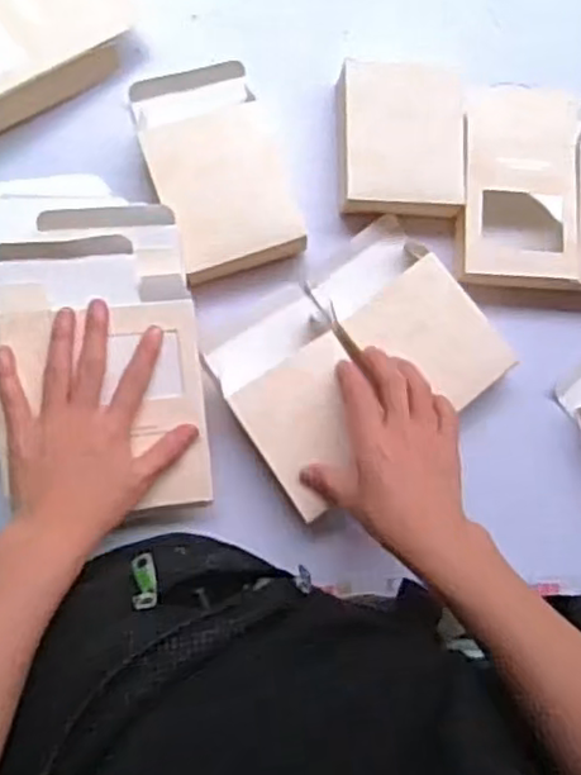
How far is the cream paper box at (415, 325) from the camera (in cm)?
60.9
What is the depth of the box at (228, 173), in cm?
58.7
